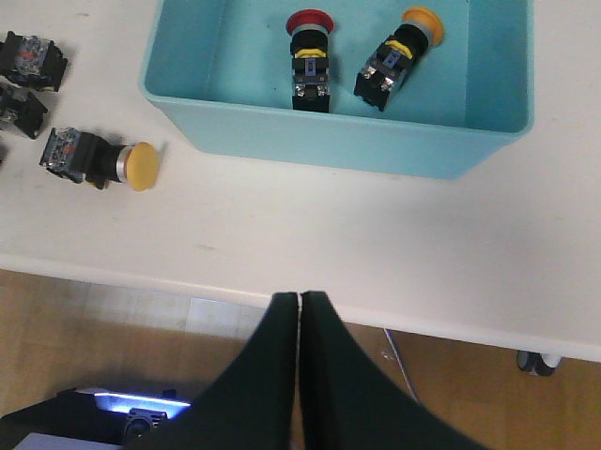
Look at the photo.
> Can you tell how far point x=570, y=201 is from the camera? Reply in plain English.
37.1 centimeters from the camera.
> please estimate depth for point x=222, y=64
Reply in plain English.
40.6 centimeters or so.
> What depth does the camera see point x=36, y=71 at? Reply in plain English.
Depth: 37.9 centimeters.
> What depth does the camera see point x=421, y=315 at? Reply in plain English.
35.2 centimeters.
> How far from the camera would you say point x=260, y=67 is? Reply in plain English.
Depth: 40.5 centimeters.
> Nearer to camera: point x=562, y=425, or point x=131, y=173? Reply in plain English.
Point x=131, y=173 sits closer.
